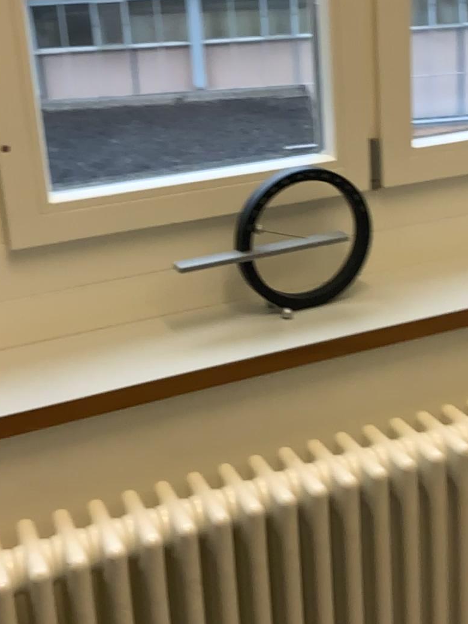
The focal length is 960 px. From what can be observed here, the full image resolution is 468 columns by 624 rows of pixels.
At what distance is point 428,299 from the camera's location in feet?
4.97

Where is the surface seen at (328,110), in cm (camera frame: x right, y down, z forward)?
(15, -33, 153)

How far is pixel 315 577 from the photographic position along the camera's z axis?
1390mm

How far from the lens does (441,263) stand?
169cm

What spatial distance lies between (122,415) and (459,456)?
1.59 feet

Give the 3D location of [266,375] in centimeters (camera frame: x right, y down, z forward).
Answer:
(5, 9, 142)

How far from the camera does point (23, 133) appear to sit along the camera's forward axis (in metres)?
1.36

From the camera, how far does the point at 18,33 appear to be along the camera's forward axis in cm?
132

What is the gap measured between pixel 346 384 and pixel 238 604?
13.7 inches

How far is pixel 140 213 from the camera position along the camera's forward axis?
1.48 m

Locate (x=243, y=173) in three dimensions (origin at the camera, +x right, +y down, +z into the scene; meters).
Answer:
(0.01, -0.22, 1.50)

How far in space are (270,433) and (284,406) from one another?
0.15 feet

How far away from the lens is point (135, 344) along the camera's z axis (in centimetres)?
147

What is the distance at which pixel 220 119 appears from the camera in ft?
13.4

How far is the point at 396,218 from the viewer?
65.7 inches
